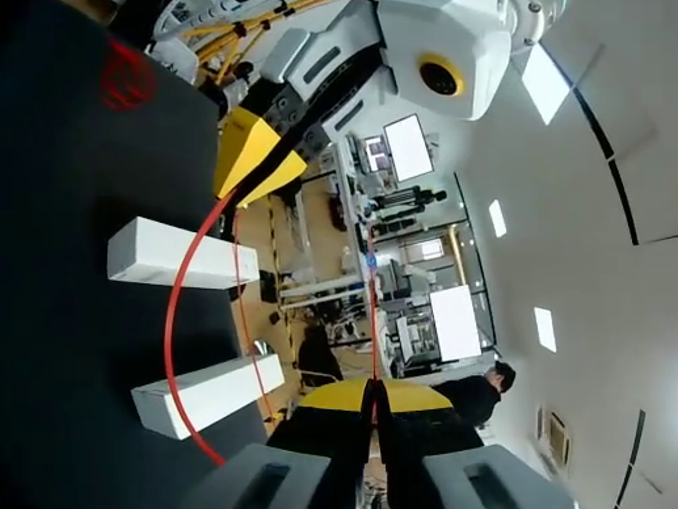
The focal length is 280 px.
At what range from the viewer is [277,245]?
92.58 inches

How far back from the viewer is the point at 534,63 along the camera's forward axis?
1.499 meters

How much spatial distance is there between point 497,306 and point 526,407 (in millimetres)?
2282

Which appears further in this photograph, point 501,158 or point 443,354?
point 501,158

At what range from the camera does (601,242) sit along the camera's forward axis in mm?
1424

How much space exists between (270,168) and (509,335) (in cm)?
569.6

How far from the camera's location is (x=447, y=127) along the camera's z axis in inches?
149.10

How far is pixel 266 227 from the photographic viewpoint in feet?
7.449

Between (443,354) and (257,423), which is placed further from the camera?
(443,354)

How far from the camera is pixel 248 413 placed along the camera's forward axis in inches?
19.98

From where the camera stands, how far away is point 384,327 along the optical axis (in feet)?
6.633

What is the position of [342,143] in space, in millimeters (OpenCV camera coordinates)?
(15, -923, 2183)

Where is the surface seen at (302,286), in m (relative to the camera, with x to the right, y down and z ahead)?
(-0.295, 0.253, 2.183)

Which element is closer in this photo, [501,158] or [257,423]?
[257,423]

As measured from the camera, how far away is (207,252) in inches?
16.09

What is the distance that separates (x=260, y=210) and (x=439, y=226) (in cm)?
426.3

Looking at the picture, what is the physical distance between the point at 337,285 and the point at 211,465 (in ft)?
5.610

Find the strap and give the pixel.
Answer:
[169, 319]
